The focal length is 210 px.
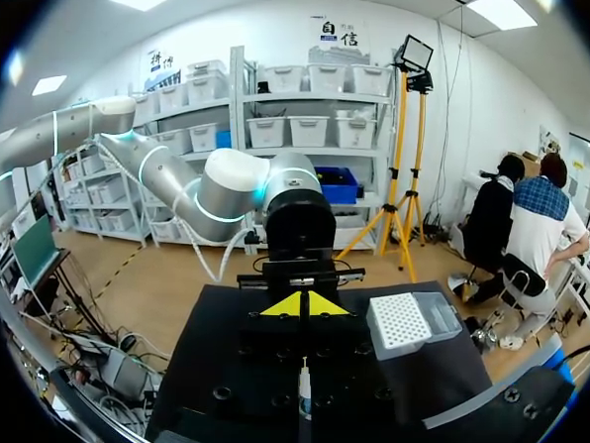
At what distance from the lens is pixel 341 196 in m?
1.545

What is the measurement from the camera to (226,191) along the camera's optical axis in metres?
0.304

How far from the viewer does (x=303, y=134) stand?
142.5 centimetres

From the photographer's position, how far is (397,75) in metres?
1.093

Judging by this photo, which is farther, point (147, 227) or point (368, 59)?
point (147, 227)

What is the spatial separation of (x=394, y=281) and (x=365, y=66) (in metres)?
1.686

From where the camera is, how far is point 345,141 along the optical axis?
1.418 meters

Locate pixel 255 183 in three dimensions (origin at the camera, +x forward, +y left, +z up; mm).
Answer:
(325, 62, 60)

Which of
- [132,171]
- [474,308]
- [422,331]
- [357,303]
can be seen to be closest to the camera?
[422,331]

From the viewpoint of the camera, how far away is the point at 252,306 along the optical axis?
0.479 meters

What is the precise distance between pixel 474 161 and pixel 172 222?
3.493 m

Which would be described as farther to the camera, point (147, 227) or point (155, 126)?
point (147, 227)

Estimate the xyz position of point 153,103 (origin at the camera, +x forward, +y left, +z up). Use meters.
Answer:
(1.339, 1.290, 1.044)

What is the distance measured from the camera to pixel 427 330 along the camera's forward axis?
0.306m

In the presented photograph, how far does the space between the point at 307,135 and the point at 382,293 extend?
1247 millimetres

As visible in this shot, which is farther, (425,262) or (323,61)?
(425,262)

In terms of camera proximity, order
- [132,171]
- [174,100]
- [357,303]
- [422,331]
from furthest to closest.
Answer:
[174,100] → [357,303] → [132,171] → [422,331]

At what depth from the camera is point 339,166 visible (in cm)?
203.1

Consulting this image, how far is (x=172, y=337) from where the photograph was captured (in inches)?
42.56

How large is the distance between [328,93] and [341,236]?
46.54 inches

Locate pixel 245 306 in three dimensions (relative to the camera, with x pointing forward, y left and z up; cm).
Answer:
(47.8, 12.5, -21.0)

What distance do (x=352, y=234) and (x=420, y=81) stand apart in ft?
4.791

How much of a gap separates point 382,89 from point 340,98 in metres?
0.336
